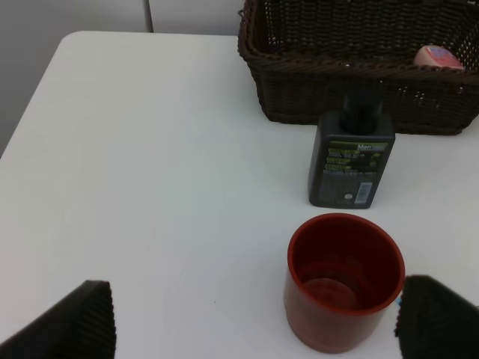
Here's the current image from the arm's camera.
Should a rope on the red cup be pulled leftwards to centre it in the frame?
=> yes
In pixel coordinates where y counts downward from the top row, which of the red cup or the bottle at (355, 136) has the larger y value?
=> the red cup
